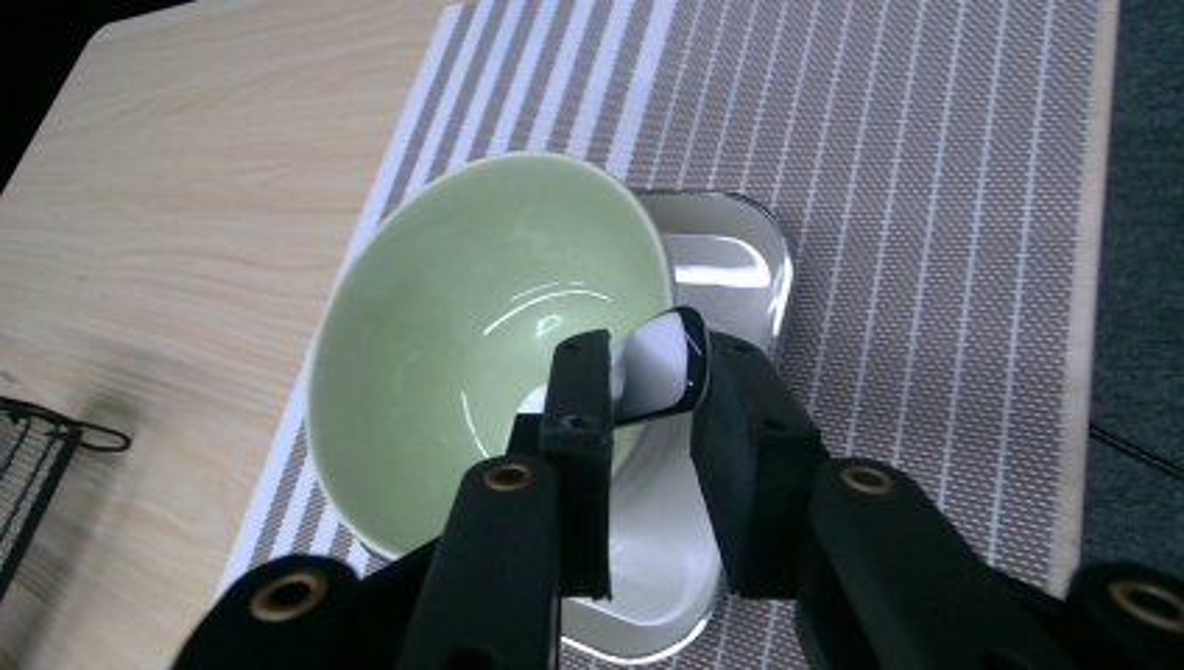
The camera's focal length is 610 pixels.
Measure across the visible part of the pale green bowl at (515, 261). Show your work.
True span ≈ 12.1 cm
Opposite edges: (317, 471), (613, 179)
Span in pixels = √((613 − 317)² + (471 − 179)²) = 416 px
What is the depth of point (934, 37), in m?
0.216
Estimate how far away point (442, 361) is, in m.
0.220
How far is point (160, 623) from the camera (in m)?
0.285
